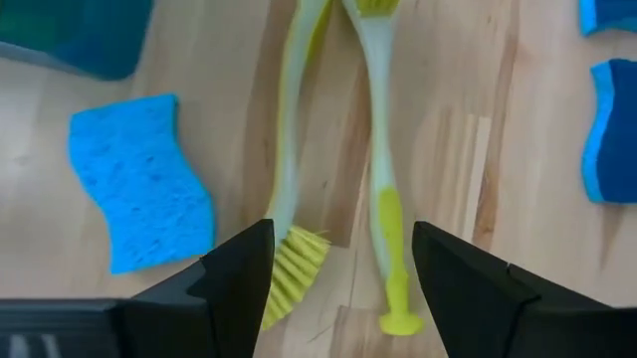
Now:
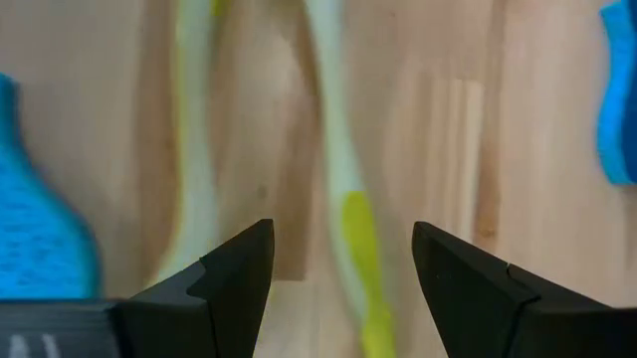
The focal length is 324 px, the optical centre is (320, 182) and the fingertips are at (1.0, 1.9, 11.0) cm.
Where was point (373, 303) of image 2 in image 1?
[395, 266]
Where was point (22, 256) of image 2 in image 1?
[178, 207]
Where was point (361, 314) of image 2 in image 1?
[386, 273]
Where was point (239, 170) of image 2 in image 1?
[311, 167]
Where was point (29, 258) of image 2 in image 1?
[182, 208]
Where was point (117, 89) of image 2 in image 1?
[238, 106]
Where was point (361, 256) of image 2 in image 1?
[391, 232]
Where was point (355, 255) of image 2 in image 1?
[386, 231]
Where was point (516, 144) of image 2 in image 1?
[514, 165]
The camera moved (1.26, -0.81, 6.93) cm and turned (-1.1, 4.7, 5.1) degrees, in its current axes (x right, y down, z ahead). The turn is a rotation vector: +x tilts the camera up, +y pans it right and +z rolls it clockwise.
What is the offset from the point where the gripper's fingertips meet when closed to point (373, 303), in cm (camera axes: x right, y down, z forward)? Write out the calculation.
Match in image 1: (395, 266)
Lens distortion: small
Without the rotation = (395, 266) rotated by (1.1, -4.7, -5.1) degrees = (374, 252)
Shift in y = 252 - 303 = -51 px
Pixels from centre = 252 - 182 = 70 px
Depth = (focal length · move down - pixels from centre · move ahead) / shift = (324 · (-0.81) - 70 · 6.93) / (-51) = (-262.44 - 485.1) / (-51) = -747.54 / (-51) = 14.7 cm
Right of the camera = (x - centre x) · depth / focal length = (373 - 320) · 14.7 / 324 = 2.4 cm
Down from the camera = (y - centre y) · depth / focal length = (303 - 182) · 14.7 / 324 = 5.5 cm
From the fingertips = (right, down, depth) - fingertips = (2.4, 5.5, 14.7) - (1.0, 1.9, 11.0) = (1.4, 3.6, 3.7) cm
Between the fingers? no
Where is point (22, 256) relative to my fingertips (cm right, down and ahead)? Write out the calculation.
Match in image 1: (178, 207)
Lens distortion: small
Without the rotation = (178, 207) rotated by (1.1, -4.7, -5.1) degrees = (148, 216)
Shift in x = 148 - 22 = 126 px
Pixels from centre = 148 - 320 = -172 px
Depth = (focal length · move right - pixels from centre · move ahead) / shift = (324 · 1.26 - (-172) · 6.93) / 126 = (408.24 - (-1191.96)) / 126 = 1600.2 / 126 = 12.7 cm
Right of the camera ≈ -11.9 cm
Down from the camera ≈ 2.9 cm
From the fingertips = (right, down, depth) - fingertips = (-11.9, 2.9, 12.7) - (1.0, 1.9, 11.0) = (-12.9, 1.0, 1.7) cm
Between the fingers? no
